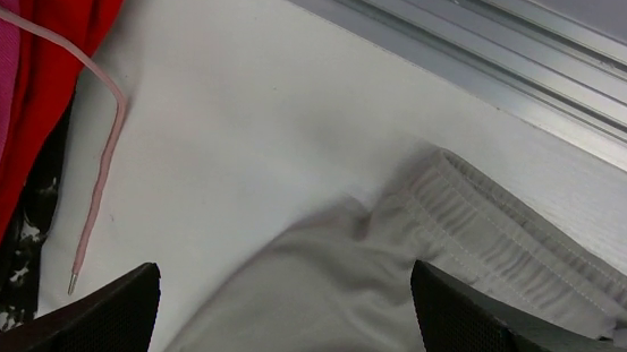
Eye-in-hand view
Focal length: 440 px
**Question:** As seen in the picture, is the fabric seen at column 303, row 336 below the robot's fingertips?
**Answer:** Yes.

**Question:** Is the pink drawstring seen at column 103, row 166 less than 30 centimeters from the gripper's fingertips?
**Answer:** yes

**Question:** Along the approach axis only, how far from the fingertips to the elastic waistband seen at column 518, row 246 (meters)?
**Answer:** Ignoring sideways offset, the elastic waistband seen at column 518, row 246 is ahead of the fingertips along the gripper's pointing direction by 0.047 meters.

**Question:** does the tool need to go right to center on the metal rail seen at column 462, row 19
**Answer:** yes

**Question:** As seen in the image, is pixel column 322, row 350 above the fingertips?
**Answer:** No.

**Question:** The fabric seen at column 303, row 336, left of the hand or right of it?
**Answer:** With respect to the fingers, the fabric seen at column 303, row 336 is located on the right.

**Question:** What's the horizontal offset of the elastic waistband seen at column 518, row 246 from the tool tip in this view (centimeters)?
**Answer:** The horizontal offset in the image from the tool tip to the elastic waistband seen at column 518, row 246 is 11.6 centimeters right.

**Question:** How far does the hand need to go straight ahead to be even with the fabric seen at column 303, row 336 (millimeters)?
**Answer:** The approach depth from the fingertips to the fabric seen at column 303, row 336 is about 35 millimeters.

